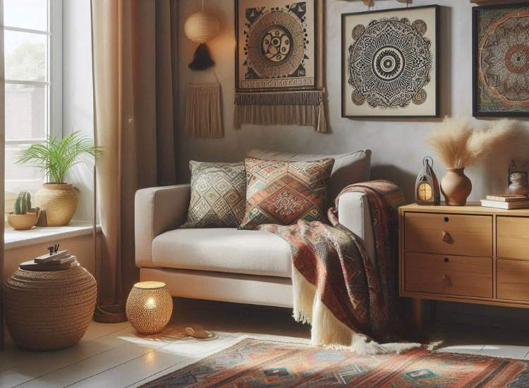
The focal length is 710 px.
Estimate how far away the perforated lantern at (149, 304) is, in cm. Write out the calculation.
Opposite edges: (149, 281), (149, 334)
Actual size ≈ 24.4 cm
Size in pixels = 334 − 281 = 53 px
Depth = focal length × actual size / size in pixels = 710 × 24.4 / 53 = 326.9 cm
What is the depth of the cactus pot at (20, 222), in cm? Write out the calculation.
Opposite edges: (7, 221), (36, 220)
Actual size ≈ 14.8 cm
Size in pixels = √((36 − 7)² + (221 − 220)²) = 29 px
Depth = focal length × actual size / size in pixels = 710 × 14.8 / 29 = 362.3 cm
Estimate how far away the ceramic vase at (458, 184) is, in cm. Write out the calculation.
Opposite edges: (455, 168), (455, 206)
Actual size ≈ 17.2 cm
Size in pixels = 206 − 168 = 38 px
Depth = focal length × actual size / size in pixels = 710 × 17.2 / 38 = 321.4 cm
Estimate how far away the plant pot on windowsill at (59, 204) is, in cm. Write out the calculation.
Opposite edges: (34, 203), (78, 203)
Actual size ≈ 22.8 cm
Size in pixels = 78 − 34 = 44 px
Depth = focal length × actual size / size in pixels = 710 × 22.8 / 44 = 367.9 cm
